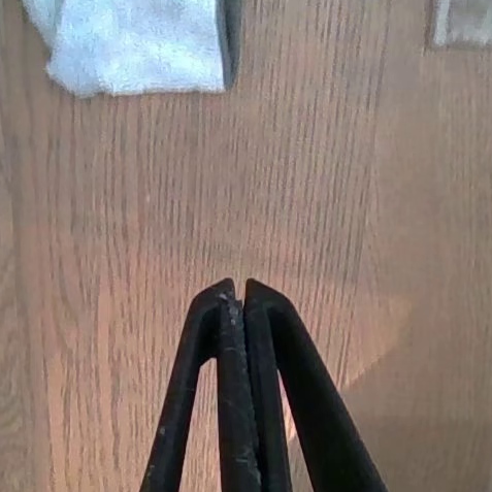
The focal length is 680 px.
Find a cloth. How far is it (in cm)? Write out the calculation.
Pixel: (129, 29)
Edge pixels: (35, 27), (227, 27)
Apparent span = 227 - 35 = 192 px
True span: about 11.9 cm
Distance from the camera = focal length * true span / apparent span = 680 * 11.9 / 192 = 42.1 cm
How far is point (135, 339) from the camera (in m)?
0.52
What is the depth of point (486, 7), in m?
0.43
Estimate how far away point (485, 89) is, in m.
0.45
